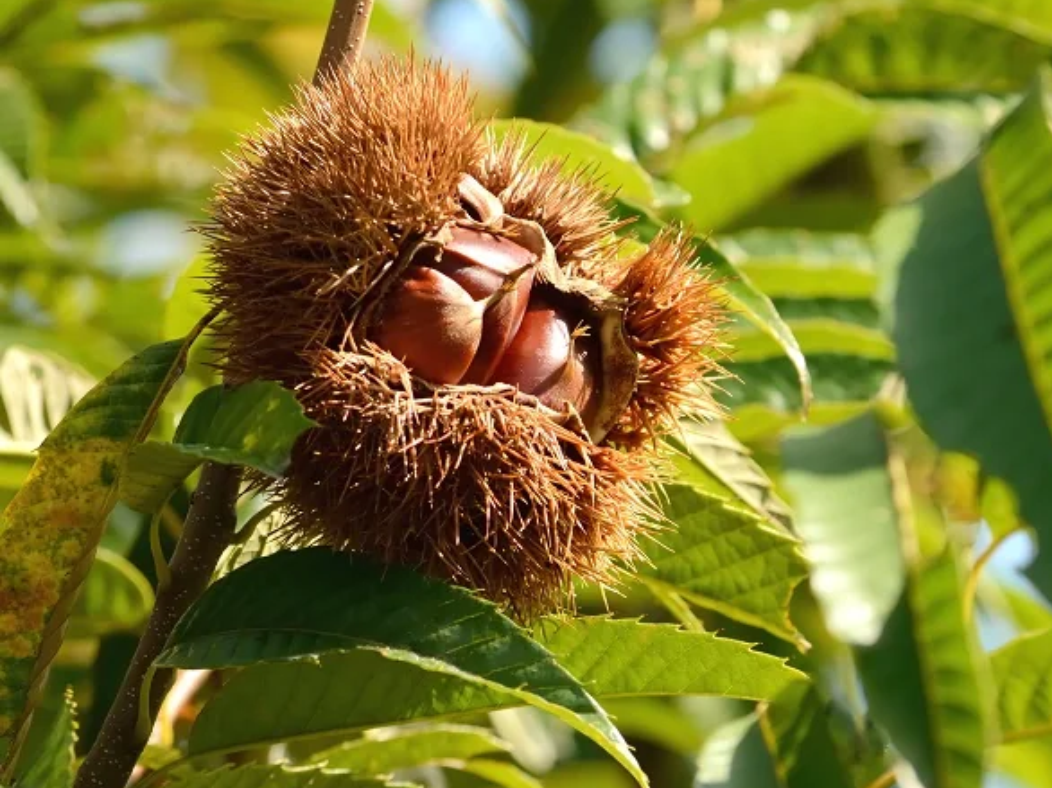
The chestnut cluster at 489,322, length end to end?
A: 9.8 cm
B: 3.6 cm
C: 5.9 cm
B
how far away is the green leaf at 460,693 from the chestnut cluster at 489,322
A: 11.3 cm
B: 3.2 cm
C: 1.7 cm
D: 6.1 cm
D
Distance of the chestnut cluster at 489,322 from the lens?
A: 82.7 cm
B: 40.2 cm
B
